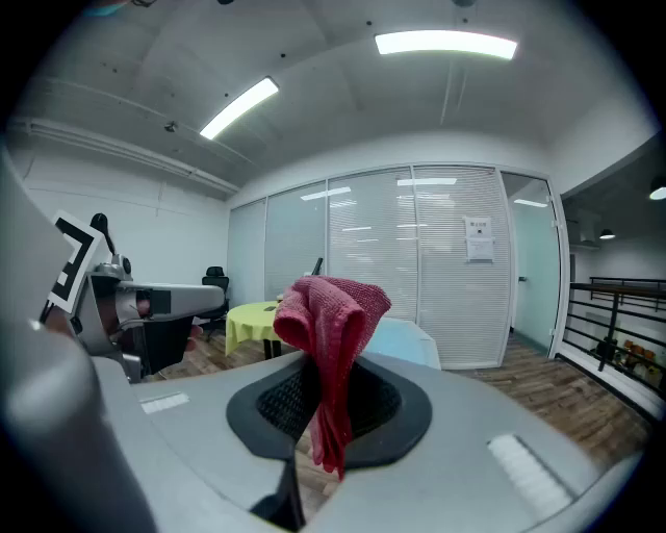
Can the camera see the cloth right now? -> Yes
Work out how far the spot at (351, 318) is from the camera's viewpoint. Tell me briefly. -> Depth: 0.08m.
